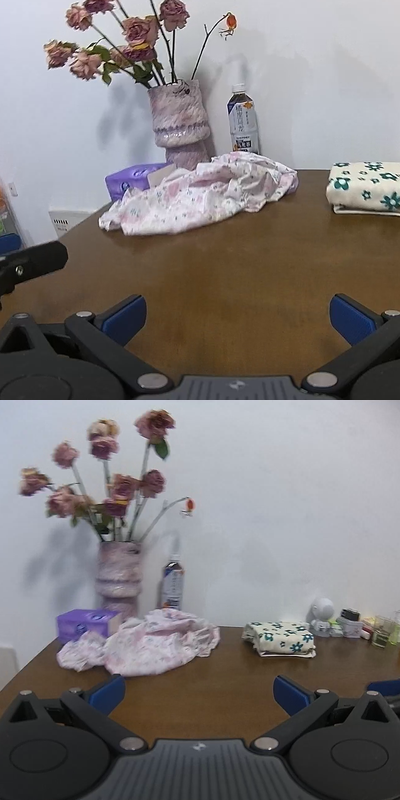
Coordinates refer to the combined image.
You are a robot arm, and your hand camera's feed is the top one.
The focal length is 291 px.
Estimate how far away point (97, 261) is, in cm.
41.2
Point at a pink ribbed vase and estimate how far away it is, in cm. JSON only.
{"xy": [181, 127], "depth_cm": 61.8}
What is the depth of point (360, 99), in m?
0.553
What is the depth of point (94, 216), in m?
0.585
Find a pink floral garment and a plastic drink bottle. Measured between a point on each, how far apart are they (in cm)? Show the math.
Pink floral garment: at (201, 195), depth ≈ 50.1 cm
Plastic drink bottle: at (242, 124), depth ≈ 60.8 cm
Difference in the image plane ≈ 18.6 cm
Depth difference = 60.8 − 50.1 = 10.7 cm
Straight-line distance = √(difference in the image plane² + depth difference²) = √(18.6² + 10.7²) = 21.5 cm
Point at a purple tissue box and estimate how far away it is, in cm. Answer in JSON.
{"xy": [133, 180], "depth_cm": 55.7}
